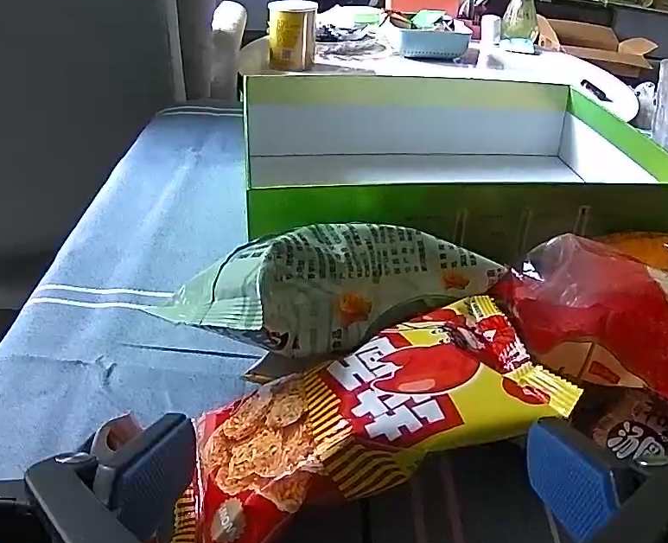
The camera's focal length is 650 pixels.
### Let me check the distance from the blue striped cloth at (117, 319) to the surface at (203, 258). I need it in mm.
72 mm

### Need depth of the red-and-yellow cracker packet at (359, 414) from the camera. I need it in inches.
7.4 in

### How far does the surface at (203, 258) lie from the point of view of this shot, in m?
0.376 m

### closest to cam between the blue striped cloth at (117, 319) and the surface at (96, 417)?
the surface at (96, 417)

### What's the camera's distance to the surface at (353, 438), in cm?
18.2 cm

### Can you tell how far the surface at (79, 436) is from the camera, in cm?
25.3 cm

